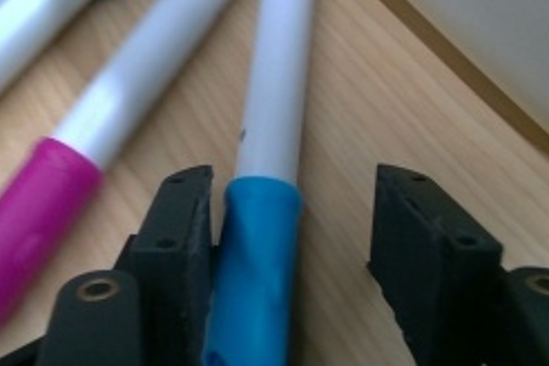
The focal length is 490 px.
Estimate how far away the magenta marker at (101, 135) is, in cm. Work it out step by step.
Real size ≈ 1.4 cm
Opposite edges: (70, 112), (120, 150)
Size in the image = √((120 − 70)² + (150 − 112)²) = 63 px
Depth = focal length × real size / size in the image = 490 × 1.4 / 63 = 10.9 cm
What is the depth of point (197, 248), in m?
0.075
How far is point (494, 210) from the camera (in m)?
0.118
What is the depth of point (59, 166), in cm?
10.5
